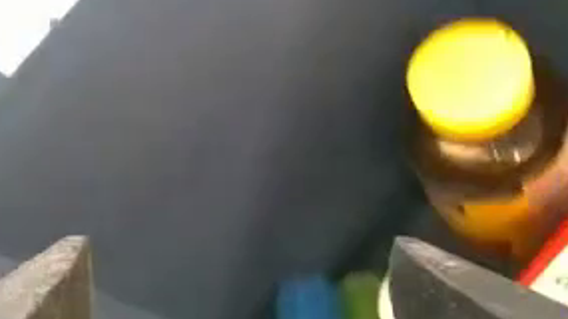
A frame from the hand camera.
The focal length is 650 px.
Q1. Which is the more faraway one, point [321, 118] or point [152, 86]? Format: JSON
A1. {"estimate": "point [321, 118]"}

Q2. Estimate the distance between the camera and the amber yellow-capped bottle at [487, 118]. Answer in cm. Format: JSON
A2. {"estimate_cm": 26.6}

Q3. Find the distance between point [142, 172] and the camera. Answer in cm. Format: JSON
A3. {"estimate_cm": 26.2}

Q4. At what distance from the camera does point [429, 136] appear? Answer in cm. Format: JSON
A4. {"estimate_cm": 29.1}

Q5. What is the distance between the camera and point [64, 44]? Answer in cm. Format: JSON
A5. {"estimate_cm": 21.8}

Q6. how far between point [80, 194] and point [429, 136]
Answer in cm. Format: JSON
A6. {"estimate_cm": 15.0}

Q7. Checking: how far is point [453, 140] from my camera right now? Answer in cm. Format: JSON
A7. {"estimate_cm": 28.1}

